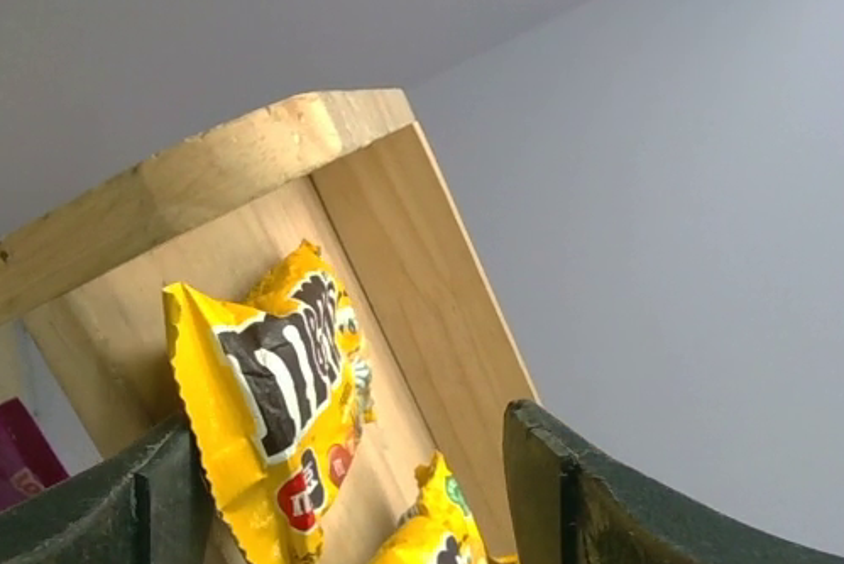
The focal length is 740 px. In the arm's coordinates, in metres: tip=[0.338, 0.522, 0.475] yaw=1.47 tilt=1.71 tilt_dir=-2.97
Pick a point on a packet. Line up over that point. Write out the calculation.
Packet: pixel (268, 354)
Going straight down, the gripper lands at: (307, 433)
Error right in the image ≈ -0.018 m
Error up in the image ≈ 0.007 m
Image right, in the arm's axes = (cos(yaw), sin(yaw)) = (cos(1.47), sin(1.47)) = (0.101, 0.995)
Image up, in the arm's axes = (-sin(yaw), cos(yaw)) = (-0.995, 0.101)
Move = error right × image right + error up × image up = -0.018 × (0.101, 0.995) + 0.007 × (-0.995, 0.101) = (-0.009, -0.017) m
Goal = tip + move = (0.338, 0.522) + (-0.009, -0.017) = (0.329, 0.505) m
Length of the move = √((-0.009)² + (-0.017)²) = 0.019 m
Lined up before moving (within 0.02 m)? 0.019 < 0.02, so yes
